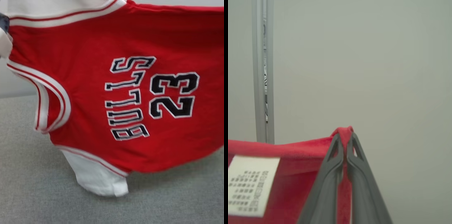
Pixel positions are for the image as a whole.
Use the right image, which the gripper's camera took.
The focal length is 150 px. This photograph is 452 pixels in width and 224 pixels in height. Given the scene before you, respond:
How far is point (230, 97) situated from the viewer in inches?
20.99

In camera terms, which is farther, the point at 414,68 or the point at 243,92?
the point at 243,92

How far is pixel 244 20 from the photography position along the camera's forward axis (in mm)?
483

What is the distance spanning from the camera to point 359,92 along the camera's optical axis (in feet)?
1.501

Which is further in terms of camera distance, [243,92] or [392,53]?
[243,92]

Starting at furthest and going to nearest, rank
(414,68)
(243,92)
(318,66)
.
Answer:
(243,92) → (318,66) → (414,68)

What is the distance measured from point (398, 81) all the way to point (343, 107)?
0.174 meters

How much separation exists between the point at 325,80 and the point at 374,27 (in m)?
0.197

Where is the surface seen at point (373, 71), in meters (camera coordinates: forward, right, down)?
(0.445, 0.095, -0.113)

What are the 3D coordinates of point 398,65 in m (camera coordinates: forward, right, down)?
(0.430, 0.163, -0.129)

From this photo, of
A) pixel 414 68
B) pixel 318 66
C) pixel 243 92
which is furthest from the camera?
pixel 243 92

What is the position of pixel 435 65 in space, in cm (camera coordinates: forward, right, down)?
(41.1, 25.6, -12.4)

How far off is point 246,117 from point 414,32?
23.03 inches

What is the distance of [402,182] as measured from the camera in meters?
0.482

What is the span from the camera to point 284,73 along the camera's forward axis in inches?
19.49

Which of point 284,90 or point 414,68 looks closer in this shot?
point 414,68

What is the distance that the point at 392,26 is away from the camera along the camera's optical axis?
42.3 centimetres

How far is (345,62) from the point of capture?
45.7 centimetres

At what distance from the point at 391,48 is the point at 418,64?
0.087 metres

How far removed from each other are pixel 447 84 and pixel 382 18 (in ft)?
0.822

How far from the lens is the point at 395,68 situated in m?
0.433

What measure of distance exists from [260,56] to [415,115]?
0.508m

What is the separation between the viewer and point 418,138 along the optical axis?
445 millimetres
